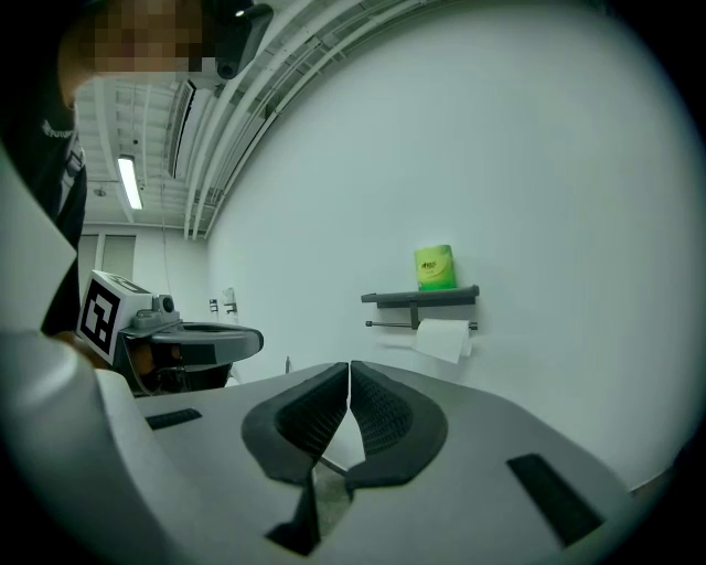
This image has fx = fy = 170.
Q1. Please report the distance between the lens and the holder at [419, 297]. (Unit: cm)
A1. Close to 35.9 cm.

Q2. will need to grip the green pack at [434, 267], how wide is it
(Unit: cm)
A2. I'd estimate 8.7 cm.

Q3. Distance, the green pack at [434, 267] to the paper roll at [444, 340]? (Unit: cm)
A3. Roughly 16.2 cm.

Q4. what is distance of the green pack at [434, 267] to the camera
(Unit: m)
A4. Roughly 0.348 m.

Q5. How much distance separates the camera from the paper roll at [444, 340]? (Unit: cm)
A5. Around 32.3 cm.

